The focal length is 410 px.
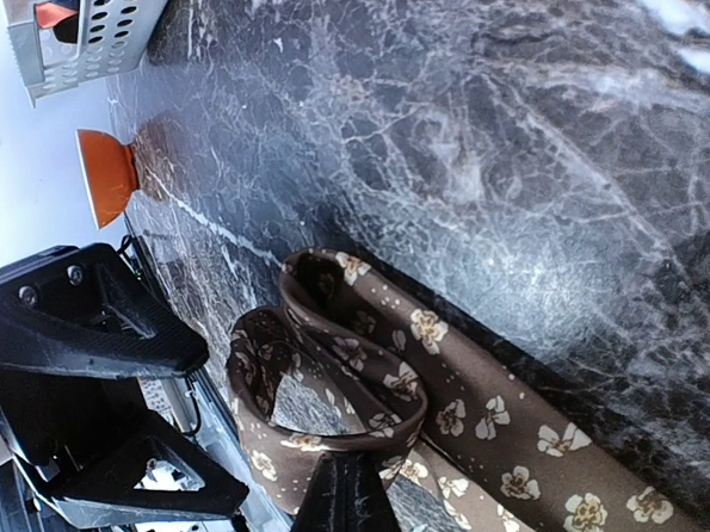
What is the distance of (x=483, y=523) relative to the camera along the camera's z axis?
0.306 ft

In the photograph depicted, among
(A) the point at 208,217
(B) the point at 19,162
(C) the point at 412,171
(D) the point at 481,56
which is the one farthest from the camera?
(B) the point at 19,162

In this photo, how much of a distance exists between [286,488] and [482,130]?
0.10 metres

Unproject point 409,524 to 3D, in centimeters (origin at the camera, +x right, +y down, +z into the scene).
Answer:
(2.2, 10.1, 13.8)

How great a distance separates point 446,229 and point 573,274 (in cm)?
2.8

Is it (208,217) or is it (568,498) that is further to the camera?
(208,217)

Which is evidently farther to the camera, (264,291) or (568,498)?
(264,291)

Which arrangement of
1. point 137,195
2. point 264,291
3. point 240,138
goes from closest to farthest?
1. point 240,138
2. point 264,291
3. point 137,195

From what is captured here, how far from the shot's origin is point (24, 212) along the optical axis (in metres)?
0.50

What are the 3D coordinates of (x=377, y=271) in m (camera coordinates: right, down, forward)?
(0.006, 0.001, 0.102)

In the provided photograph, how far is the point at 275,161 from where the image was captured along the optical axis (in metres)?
0.13

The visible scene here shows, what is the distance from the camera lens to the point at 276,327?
131 millimetres

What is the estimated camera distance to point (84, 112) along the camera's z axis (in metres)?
0.49

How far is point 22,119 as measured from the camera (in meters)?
0.43

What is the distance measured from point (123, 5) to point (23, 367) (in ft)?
0.55

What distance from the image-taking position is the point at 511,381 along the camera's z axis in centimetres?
7.6

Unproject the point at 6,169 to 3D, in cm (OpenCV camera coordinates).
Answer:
(-52.8, -14.5, 45.0)

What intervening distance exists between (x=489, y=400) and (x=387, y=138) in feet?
0.20

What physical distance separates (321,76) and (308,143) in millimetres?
21

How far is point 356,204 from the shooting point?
10.3cm

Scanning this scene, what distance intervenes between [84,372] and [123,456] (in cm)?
6.5

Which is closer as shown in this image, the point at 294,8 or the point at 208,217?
the point at 294,8

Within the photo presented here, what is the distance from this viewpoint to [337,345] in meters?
0.11
